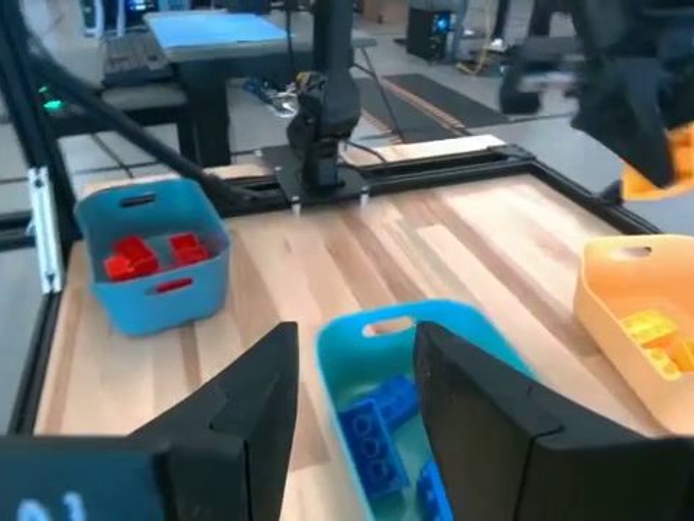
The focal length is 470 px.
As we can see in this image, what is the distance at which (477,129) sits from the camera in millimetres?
3499

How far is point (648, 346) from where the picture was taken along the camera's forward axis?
0.46 metres

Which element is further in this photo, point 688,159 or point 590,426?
point 688,159

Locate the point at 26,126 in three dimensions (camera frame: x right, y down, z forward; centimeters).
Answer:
(-37.0, -15.5, 50.9)

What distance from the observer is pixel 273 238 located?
0.63m

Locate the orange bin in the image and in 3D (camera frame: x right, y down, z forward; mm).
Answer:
[668, 326], at (307, 63, 466)

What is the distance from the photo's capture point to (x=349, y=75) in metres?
0.61

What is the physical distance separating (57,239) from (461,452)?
593 millimetres

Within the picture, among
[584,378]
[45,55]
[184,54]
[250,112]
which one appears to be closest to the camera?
[584,378]

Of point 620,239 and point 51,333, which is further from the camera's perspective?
point 620,239

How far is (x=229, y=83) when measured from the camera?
973 millimetres

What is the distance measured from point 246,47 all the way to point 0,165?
2632 mm

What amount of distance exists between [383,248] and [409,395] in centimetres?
25.7

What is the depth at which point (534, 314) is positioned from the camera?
52.1 centimetres

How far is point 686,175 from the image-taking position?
29.2cm

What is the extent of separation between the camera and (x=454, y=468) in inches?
3.25

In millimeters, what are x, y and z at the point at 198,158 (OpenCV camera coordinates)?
(-339, -233, 1043)

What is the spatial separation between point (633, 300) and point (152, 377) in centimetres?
51.6
